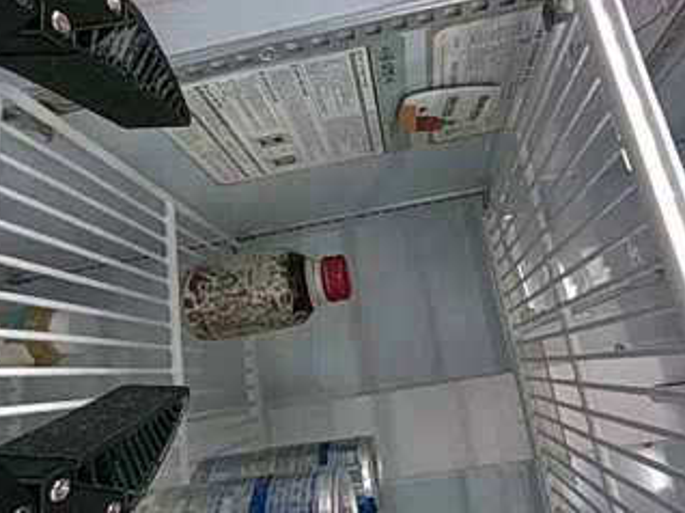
Longest side of the red-capped bottle at (x=259, y=292) — how long?
(a) 12.9cm (b) 2.3cm (c) 7.2cm (d) 4.1cm
=> a
In the real world, how wide is the red-capped bottle at (x=259, y=292)?
(a) 9.8cm (b) 5.7cm
=> b
Let me know the depth of the red-capped bottle at (x=259, y=292).
(a) 35.4cm (b) 59.5cm (c) 21.0cm (d) 12.5cm
=> a
